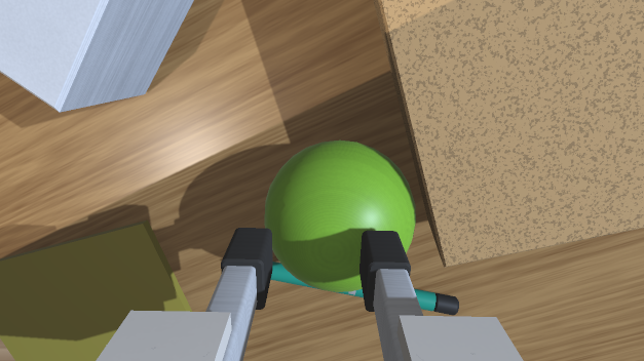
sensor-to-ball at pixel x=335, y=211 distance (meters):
0.11
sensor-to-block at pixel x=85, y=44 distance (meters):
0.10
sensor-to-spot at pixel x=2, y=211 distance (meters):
0.18
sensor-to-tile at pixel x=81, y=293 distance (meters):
0.19
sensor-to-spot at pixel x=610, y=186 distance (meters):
0.11
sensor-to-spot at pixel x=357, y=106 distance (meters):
0.14
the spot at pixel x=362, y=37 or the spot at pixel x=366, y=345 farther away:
spot at pixel x=366, y=345
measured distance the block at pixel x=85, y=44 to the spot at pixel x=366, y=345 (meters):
0.16
